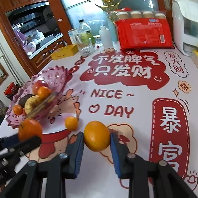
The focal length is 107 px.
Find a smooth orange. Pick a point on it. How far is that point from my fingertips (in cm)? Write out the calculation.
Where the fingertips would meet: at (97, 136), depth ≈ 12.9 cm
Smooth orange: at (96, 136), depth ≈ 10.7 cm
Ahead = object depth - fingertip depth = 10.7 - 12.9 = -2.2 cm
Right of the fingertips ≈ -0.1 cm
Down from the fingertips ≈ -0.7 cm
Distance = √(ahead² + right² + down²) = √((-2.2)² + (-0.1)² + (-0.7)²) = 2.3 cm
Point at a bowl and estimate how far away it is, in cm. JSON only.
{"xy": [58, 74], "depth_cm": 36.8}
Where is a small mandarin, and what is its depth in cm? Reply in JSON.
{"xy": [71, 123], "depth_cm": 24.0}
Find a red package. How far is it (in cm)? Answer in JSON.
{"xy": [145, 34], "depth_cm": 36.8}
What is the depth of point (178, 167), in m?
0.14
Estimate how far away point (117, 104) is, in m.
0.27
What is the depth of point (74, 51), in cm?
58.2
